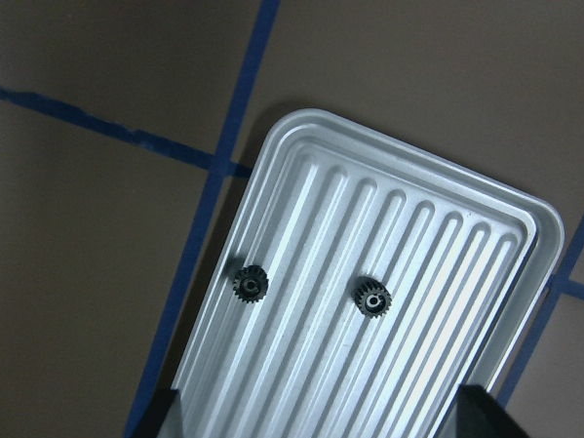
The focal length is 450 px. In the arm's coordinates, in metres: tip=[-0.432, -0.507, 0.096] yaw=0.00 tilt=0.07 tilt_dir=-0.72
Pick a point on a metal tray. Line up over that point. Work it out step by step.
Metal tray: at (291, 379)
Where the gripper would land: (293, 304)
Offset right in the image: about -0.002 m
Offset up in the image: about -0.049 m
Image right, in the arm's axes = (cos(yaw), sin(yaw)) = (cos(0.00), sin(0.00)) = (1.000, 0.000)
Image up, in the arm's axes = (-sin(yaw), cos(yaw)) = (0.000, 1.000)
Move = offset right * image right + offset up * image up = -0.002 * (1.000, 0.000) + (-0.049) * (0.000, 1.000) = (-0.002, -0.049) m
Goal = tip + move = (-0.432, -0.507) + (-0.002, -0.049) = (-0.434, -0.556) m
Length of the move = sqrt((-0.002)^2 + (-0.049)^2) = 0.049 m
Lined up before moving (within 0.02 m)? 0.049 >= 0.02, so no
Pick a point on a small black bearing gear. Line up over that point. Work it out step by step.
Small black bearing gear: at (249, 282)
Where the gripper would land: (293, 304)
Offset right in the image: about -0.025 m
Offset up in the image: about 0.015 m
Image right, in the arm's axes = (cos(yaw), sin(yaw)) = (cos(0.00), sin(0.00)) = (1.000, 0.000)
Image up, in the arm's axes = (-sin(yaw), cos(yaw)) = (0.000, 1.000)
Move = offset right * image right + offset up * image up = -0.025 * (1.000, 0.000) + 0.015 * (0.000, 1.000) = (-0.025, 0.015) m
Goal = tip + move = (-0.432, -0.507) + (-0.025, 0.015) = (-0.457, -0.492) m
Length of the move = sqrt((-0.025)^2 + 0.015^2) = 0.029 m
Lined up before moving (within 0.02 m)? 0.029 >= 0.02, so no
